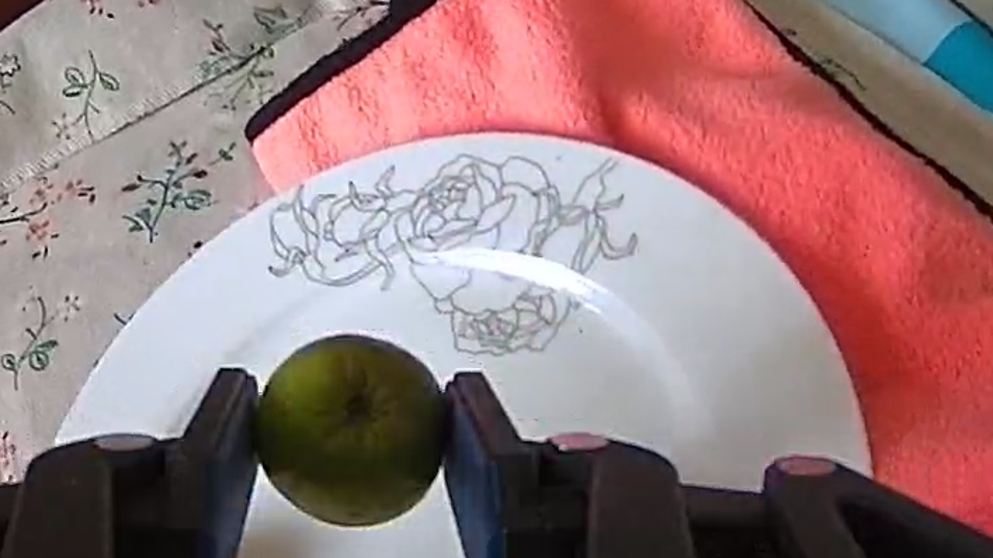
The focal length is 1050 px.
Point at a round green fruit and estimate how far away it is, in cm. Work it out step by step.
Location: (350, 447)
Endpoints: (351, 335), (351, 527)
Size in pixels = 527 − 335 = 192 px
Real size ≈ 2.6 cm
Depth = focal length × real size ÷ size in pixels = 1050 × 2.6 ÷ 192 = 14.2 cm
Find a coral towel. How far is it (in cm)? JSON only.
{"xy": [849, 245], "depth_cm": 20.5}
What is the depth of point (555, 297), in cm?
23.8
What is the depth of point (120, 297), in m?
0.325
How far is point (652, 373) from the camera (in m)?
0.215
